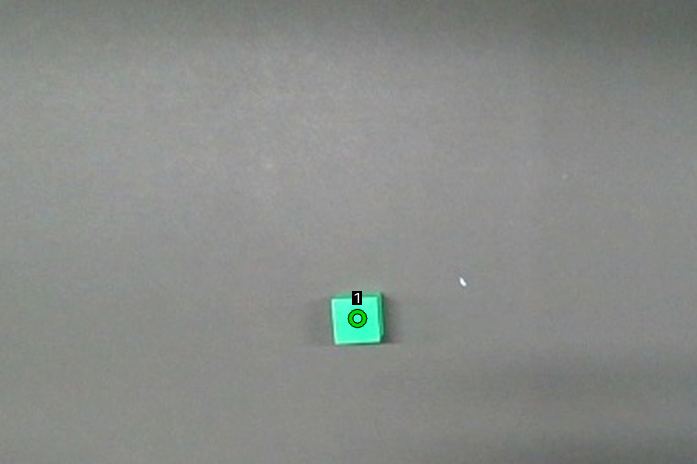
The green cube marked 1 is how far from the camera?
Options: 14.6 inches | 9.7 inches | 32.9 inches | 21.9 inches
21.9 inches
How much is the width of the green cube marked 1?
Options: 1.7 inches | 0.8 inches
1.7 inches
